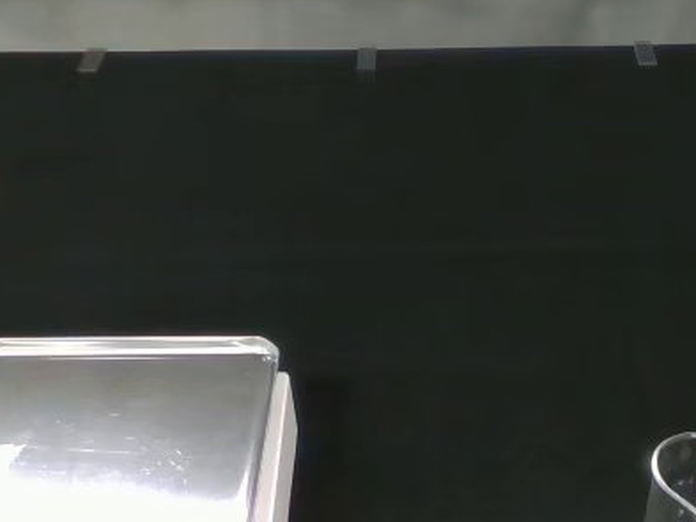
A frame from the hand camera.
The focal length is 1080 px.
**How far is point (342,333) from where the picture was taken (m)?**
Approx. 0.74 m.

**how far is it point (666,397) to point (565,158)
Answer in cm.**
Approx. 28 cm.

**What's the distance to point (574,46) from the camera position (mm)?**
Approx. 1063 mm.

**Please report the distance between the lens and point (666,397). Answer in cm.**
Approx. 68 cm.

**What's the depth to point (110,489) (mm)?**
Approx. 557 mm.

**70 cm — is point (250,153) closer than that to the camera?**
Nope.

